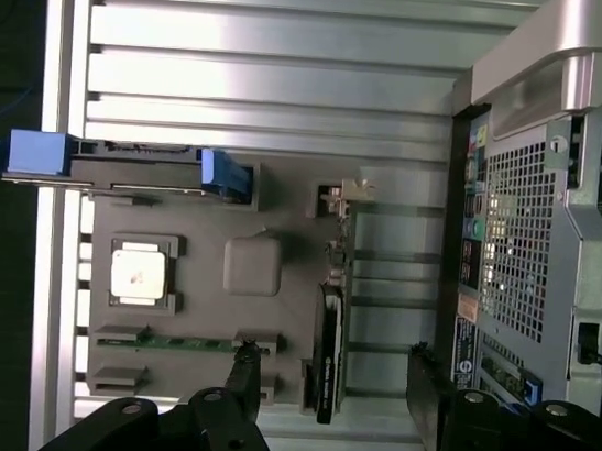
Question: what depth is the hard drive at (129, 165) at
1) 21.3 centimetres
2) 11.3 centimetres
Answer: 1

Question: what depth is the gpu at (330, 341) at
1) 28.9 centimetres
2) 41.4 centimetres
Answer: 1

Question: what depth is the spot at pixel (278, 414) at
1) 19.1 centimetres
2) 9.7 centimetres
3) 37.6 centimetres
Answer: 3

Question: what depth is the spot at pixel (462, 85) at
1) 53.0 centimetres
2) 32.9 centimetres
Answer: 2

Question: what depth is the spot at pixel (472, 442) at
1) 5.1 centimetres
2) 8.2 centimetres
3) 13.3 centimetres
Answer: 2

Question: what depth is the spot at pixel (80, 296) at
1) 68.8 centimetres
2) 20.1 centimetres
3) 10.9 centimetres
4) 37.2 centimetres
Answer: 4

